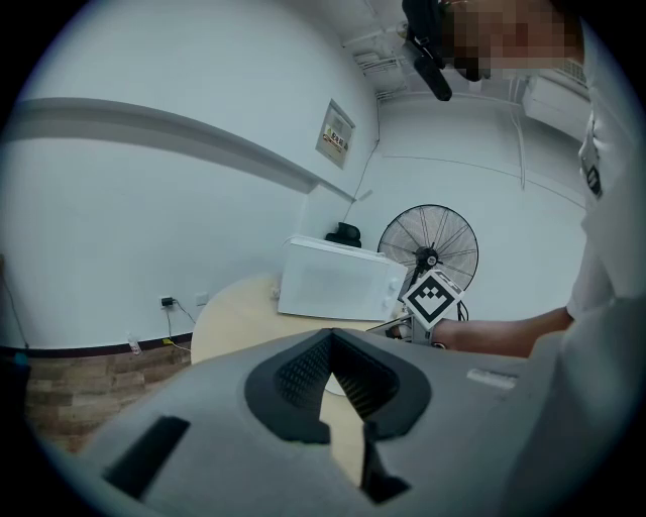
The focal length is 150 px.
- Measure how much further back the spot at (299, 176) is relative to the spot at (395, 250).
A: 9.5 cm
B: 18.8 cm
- B: 18.8 cm
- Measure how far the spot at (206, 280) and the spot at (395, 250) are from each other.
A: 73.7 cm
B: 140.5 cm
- B: 140.5 cm
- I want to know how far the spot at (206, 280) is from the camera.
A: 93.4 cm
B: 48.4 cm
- A: 93.4 cm
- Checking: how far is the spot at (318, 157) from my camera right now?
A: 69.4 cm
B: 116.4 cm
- B: 116.4 cm
